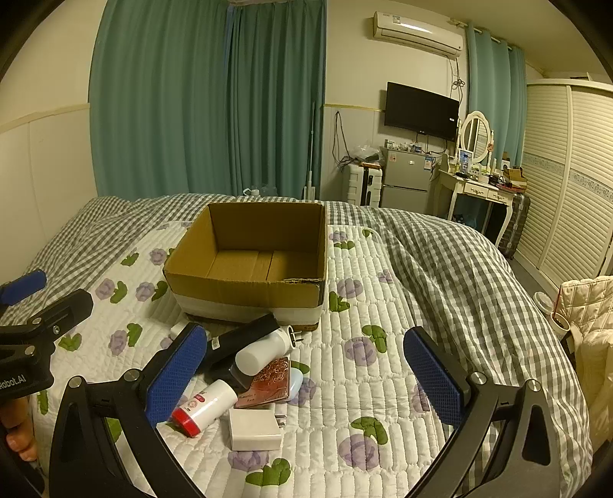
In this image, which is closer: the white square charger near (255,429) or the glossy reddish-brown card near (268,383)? The white square charger.
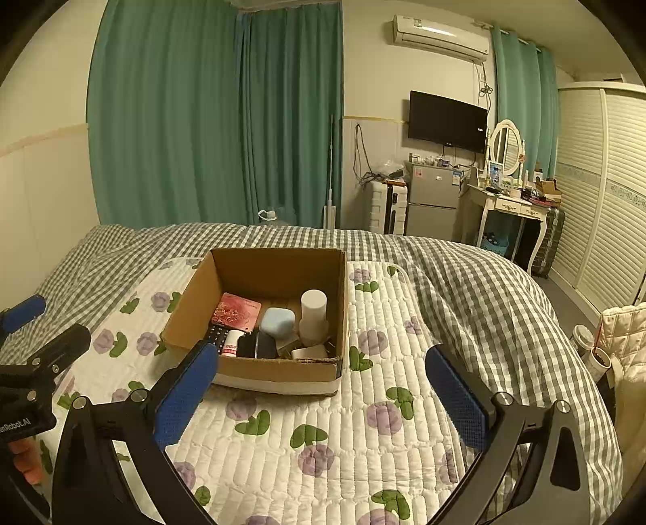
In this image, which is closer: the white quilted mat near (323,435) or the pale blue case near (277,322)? The white quilted mat.
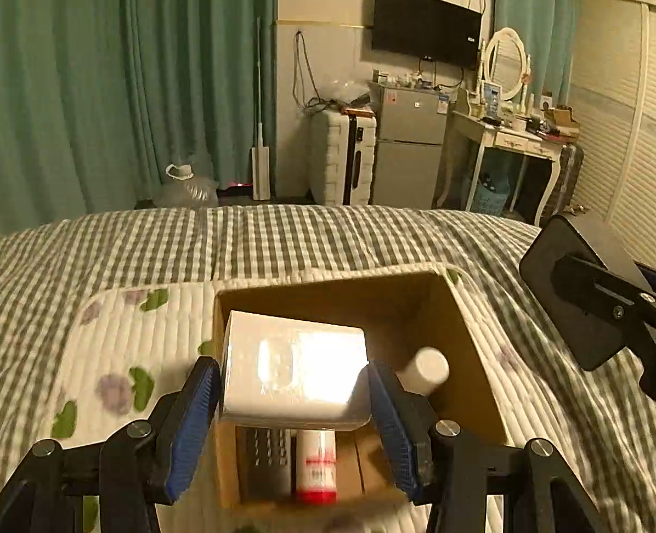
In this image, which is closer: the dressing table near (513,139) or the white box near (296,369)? The white box.
